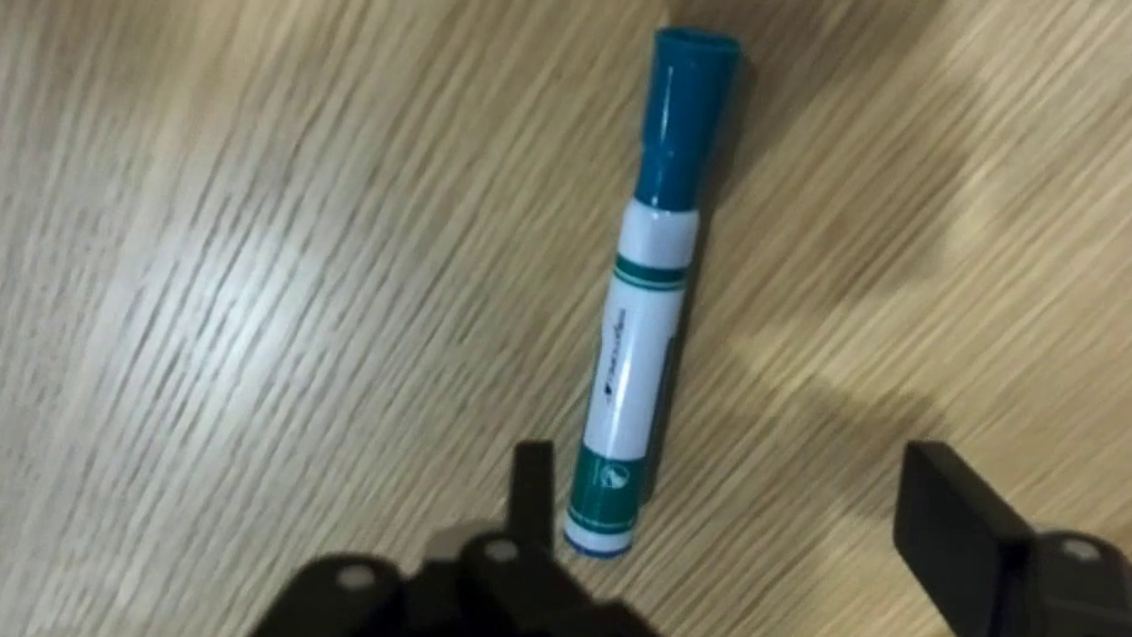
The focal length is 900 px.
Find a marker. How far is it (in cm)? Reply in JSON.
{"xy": [692, 57], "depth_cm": 17.7}
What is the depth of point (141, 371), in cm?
23.3
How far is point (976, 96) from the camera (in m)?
0.193
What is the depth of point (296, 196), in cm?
20.8
